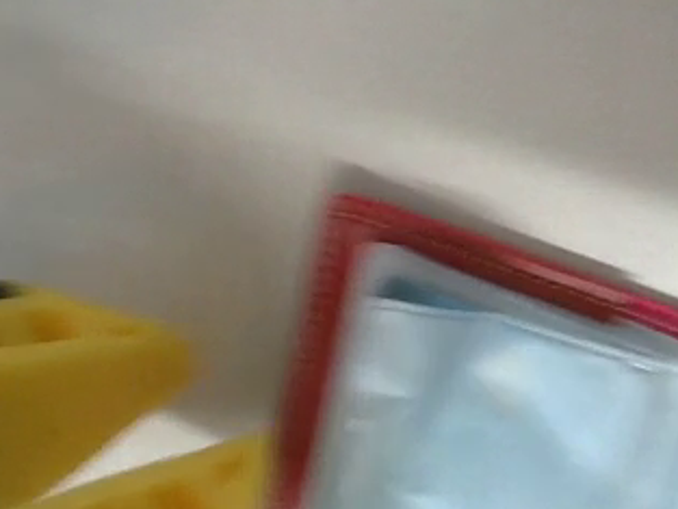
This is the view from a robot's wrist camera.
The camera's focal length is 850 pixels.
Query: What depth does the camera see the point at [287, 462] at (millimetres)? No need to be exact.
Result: ~186 millimeters.
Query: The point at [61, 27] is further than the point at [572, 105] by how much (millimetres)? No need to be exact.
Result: ~48 millimeters.
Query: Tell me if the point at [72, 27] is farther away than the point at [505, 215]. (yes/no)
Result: Yes.
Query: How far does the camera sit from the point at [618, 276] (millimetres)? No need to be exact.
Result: ~144 millimeters.
